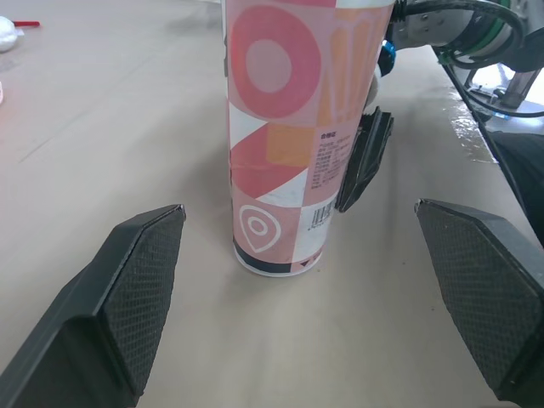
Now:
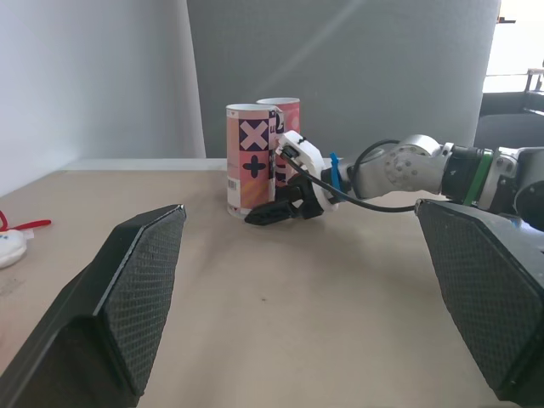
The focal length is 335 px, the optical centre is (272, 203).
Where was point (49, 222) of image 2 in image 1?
[38, 24]
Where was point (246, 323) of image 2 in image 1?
[220, 113]
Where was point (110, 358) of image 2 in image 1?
on the gripper
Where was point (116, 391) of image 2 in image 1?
on the gripper
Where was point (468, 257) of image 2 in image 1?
on the gripper
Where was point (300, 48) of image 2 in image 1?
out of view
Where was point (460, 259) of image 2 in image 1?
on the gripper
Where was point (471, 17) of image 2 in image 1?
out of view
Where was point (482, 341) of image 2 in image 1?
on the gripper
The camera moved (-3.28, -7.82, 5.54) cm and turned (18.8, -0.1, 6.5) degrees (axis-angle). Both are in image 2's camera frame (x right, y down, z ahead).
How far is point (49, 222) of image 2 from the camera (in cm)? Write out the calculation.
In image 1: (38, 24)
Lens distortion: small
Without the rotation = (38, 24) rotated by (-18.8, 0.1, -6.5) degrees = (50, 172)
Shift in y = 172 - 222 = -50 px
Pixels from centre = 172 - 203 = -31 px
Depth = (focal length * move down - pixels from centre * move ahead) / shift = (335 * (-7.82) - (-31) * 5.54) / (-50) = (-2619.7 - (-171.74)) / (-50) = -2447.96 / (-50) = 49.0 cm
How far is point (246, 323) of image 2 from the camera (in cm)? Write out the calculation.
In image 1: (220, 113)
Lens distortion: small
Without the rotation = (220, 113) rotated by (-18.8, 0.1, -6.5) degrees = (219, 231)
Shift in y = 231 - 323 = -92 px
Pixels from centre = 231 - 203 = 28 px
Depth = (focal length * move down - pixels from centre * move ahead) / shift = (335 * (-7.82) - 28 * 5.54) / (-92) = (-2619.7 - 155.12) / (-92) = -2774.82 / (-92) = 30.2 cm
